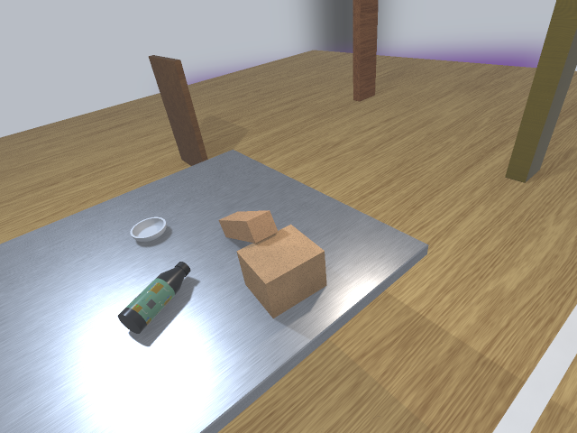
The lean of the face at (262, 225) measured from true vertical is 28°.
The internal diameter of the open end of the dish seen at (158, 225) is 7.5 cm.
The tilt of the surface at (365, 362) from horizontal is 0°.
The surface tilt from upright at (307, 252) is 90°.
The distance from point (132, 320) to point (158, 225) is 33.4 cm.
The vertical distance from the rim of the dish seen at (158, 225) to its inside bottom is 1.7 cm.
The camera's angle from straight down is 55°.
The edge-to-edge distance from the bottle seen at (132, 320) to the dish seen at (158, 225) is 14.9 cm.
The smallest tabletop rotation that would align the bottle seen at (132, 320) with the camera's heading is 30°.
